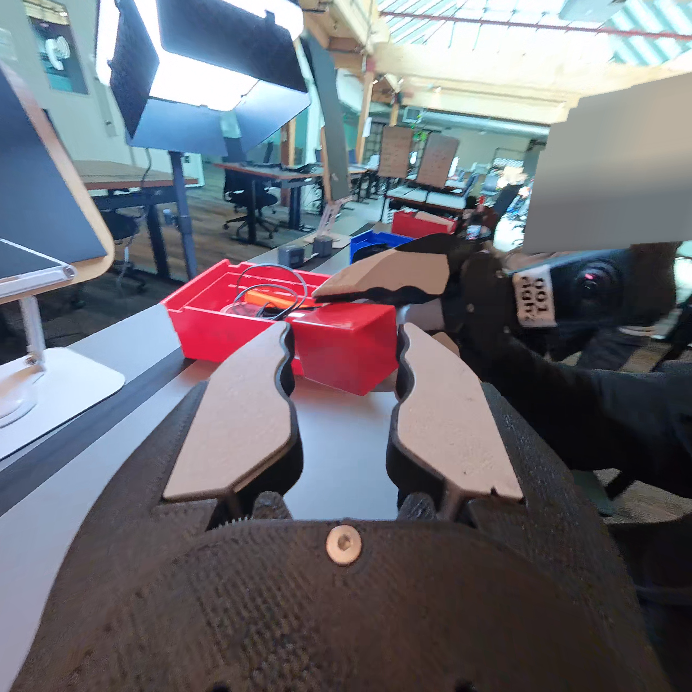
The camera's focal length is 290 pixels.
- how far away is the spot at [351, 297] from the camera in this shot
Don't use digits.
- Fifteen centimetres
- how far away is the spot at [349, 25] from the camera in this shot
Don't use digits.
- Four hundred eighty-nine centimetres
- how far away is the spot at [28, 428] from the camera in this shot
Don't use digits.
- Thirty-three centimetres
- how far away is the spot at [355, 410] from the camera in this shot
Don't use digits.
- Forty-three centimetres
